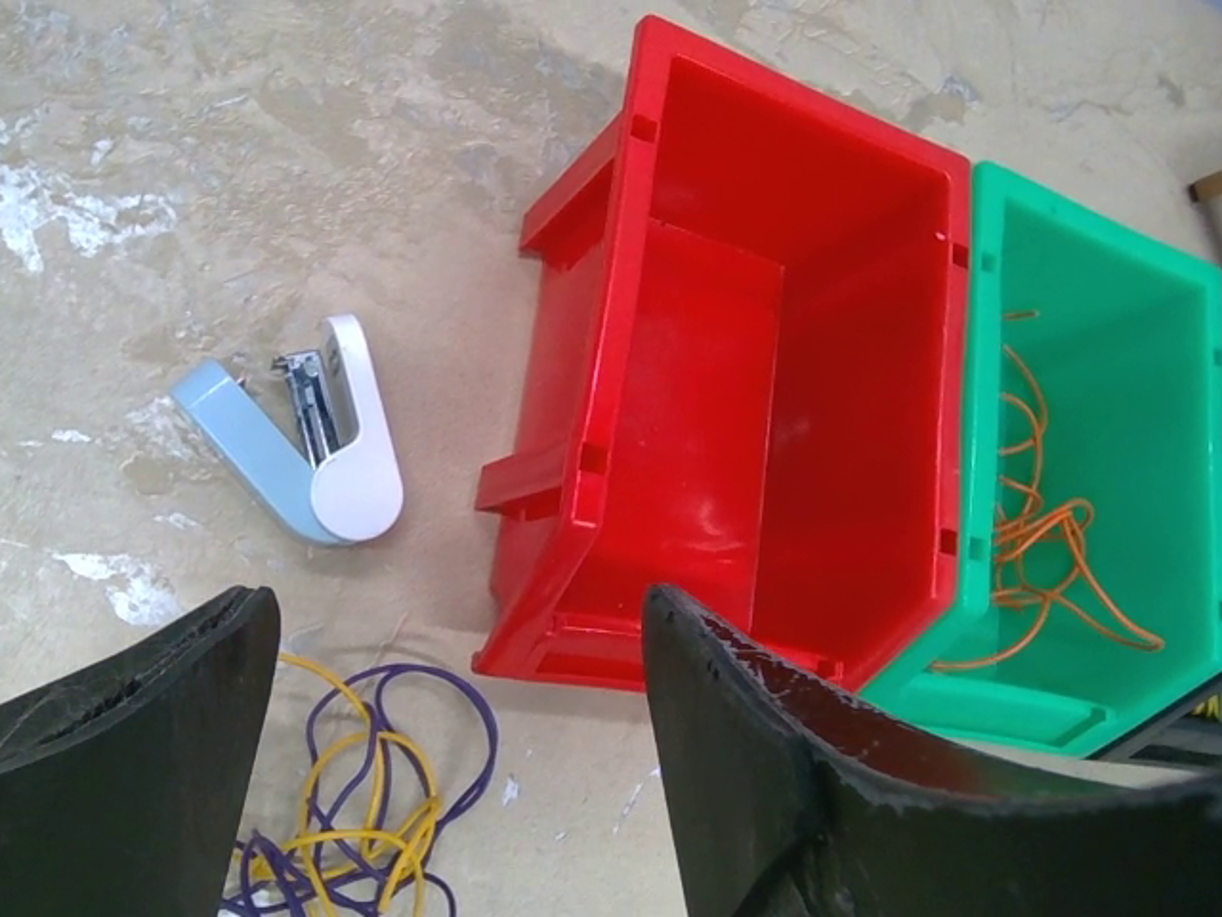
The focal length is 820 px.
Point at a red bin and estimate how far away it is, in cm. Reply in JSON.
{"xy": [732, 467], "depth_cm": 30.0}
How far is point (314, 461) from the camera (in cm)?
22.8
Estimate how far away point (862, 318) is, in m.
0.274
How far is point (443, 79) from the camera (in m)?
0.283
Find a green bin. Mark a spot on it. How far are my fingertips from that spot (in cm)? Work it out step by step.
Where the fingertips would meet: pixel (456, 605), depth ~ 14.8 cm
Green bin: pixel (1119, 344), depth ~ 31.1 cm
Forward = object depth - fingertip depth = 31.1 - 14.8 = 16.3 cm
Right of the fingertips ~ 24.6 cm
Down from the fingertips ~ -7.2 cm
Total distance = sqrt(forward**2 + right**2 + down**2) = sqrt(16.3**2 + 24.6**2 + (-7.2)**2) = 30.4 cm
